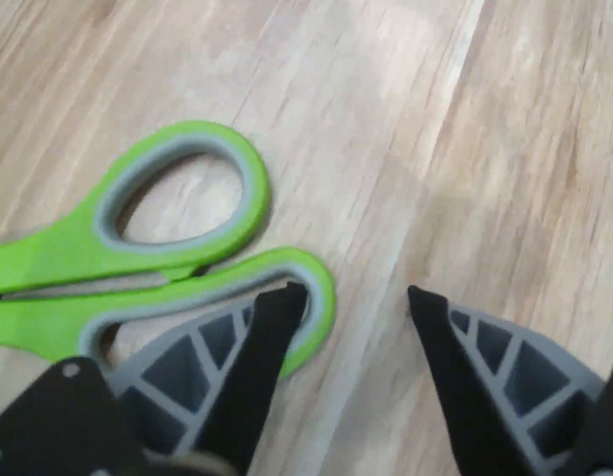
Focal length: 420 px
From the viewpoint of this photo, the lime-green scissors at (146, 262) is 115 millimeters away.
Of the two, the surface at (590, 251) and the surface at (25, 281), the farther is the surface at (590, 251).
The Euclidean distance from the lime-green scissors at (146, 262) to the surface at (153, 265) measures 2 millimeters.
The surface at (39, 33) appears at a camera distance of 125 millimeters.
